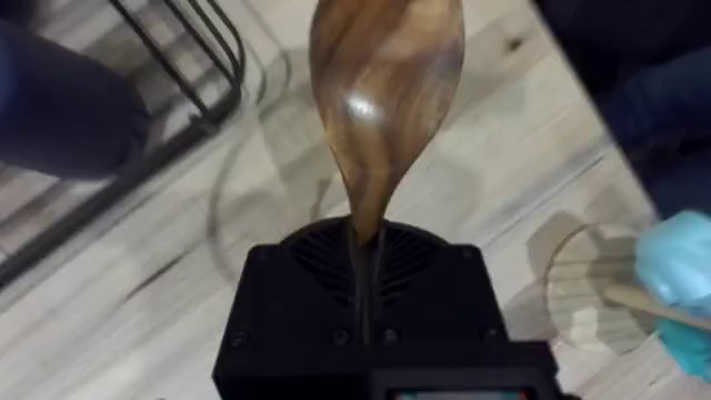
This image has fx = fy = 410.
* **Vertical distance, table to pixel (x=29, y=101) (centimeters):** 11.6
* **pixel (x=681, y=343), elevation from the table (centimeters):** 6.6
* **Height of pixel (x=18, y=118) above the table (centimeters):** 11.6
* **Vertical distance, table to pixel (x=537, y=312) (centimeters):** 0.0
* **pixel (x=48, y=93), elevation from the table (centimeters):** 10.8
